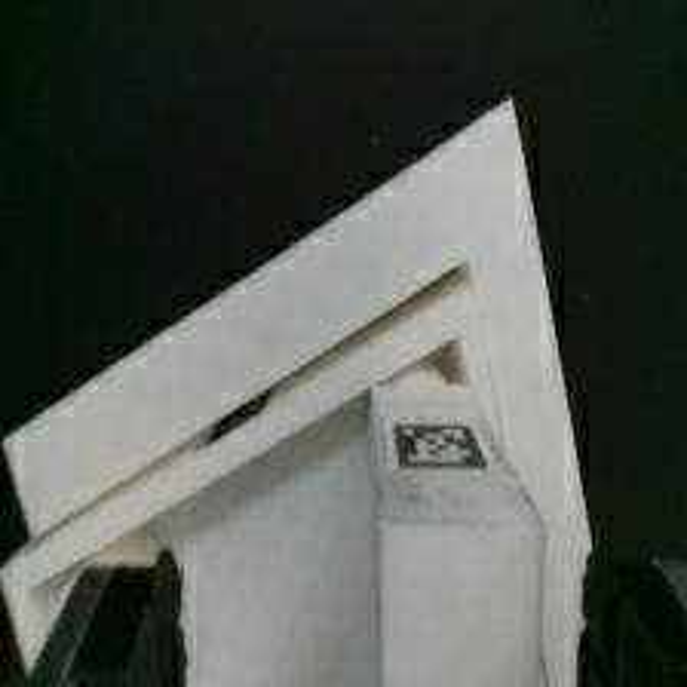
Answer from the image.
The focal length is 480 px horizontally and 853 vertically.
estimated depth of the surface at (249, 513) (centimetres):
18.6
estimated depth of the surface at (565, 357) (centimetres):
17.7
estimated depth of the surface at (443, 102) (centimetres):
16.9
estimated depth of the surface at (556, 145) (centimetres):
16.9
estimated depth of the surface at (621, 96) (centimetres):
16.7
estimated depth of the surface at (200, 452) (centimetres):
16.0
